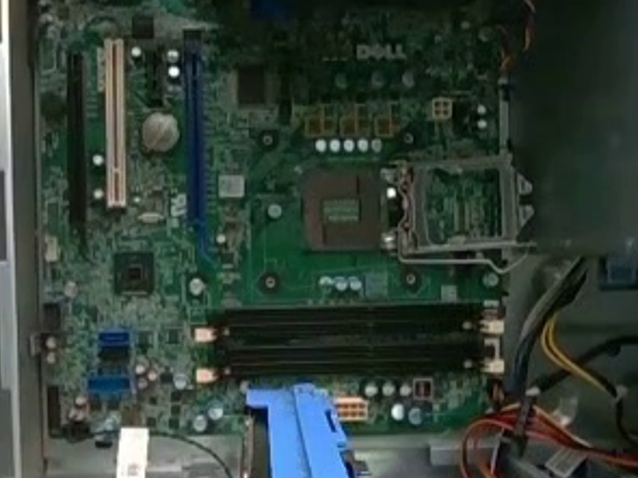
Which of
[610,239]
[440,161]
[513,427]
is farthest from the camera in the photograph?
[440,161]

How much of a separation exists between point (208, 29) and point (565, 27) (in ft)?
0.584

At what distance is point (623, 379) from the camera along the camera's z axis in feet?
1.583

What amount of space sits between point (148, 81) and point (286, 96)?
0.073 meters

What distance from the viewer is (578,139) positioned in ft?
1.270

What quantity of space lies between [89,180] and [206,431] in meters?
0.145

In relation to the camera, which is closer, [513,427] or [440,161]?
[513,427]

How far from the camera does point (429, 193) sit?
46.2 cm

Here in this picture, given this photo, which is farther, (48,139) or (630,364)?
(630,364)

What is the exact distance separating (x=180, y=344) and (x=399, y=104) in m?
0.172

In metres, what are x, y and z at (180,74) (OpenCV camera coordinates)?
(-0.073, -0.086, 0.446)

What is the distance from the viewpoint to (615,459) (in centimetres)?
42.6

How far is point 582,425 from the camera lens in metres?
0.479

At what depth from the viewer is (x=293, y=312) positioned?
17.69 inches

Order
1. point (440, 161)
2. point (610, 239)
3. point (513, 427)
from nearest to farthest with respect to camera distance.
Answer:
point (610, 239), point (513, 427), point (440, 161)

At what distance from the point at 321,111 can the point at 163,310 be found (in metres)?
0.134

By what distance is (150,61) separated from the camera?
0.444 metres

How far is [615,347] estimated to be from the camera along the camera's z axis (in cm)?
48.2

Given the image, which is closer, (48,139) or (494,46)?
(48,139)

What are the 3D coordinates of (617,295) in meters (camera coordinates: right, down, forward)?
(0.164, 0.031, 0.485)

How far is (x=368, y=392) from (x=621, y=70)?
0.665 feet

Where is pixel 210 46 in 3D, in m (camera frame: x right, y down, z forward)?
(-0.057, -0.101, 0.449)

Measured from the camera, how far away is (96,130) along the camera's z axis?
1.441 feet
